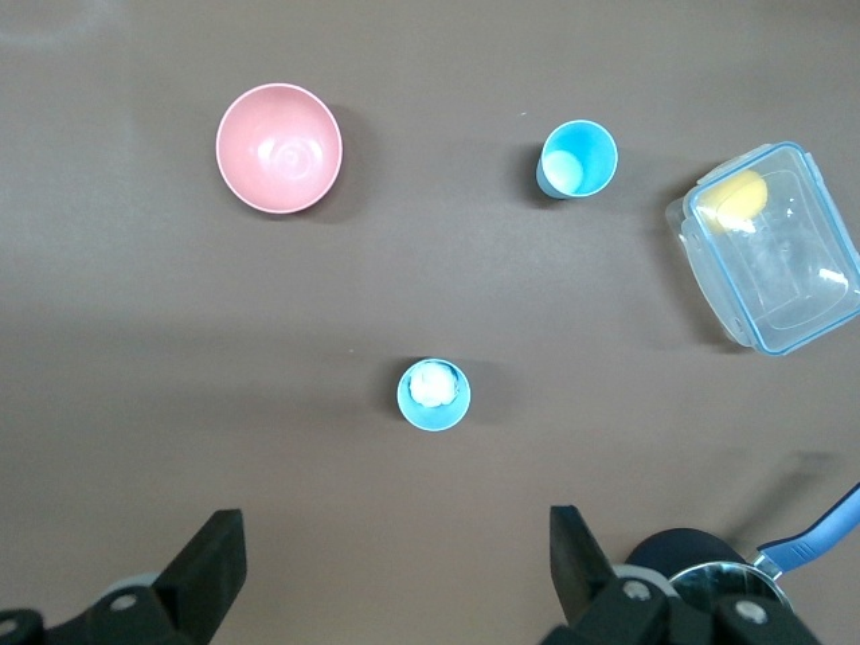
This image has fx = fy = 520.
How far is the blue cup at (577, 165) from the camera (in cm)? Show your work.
Real span ≈ 8.3 cm
Edge pixels: (577, 121), (577, 196)
Apparent span = 196 - 121 = 75 px
Depth = focal length · real span / apparent span = 520 · 8.3 / 75 = 57.5 cm
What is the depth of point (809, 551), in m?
0.559
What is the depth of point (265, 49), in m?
0.586
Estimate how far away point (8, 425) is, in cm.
63.1
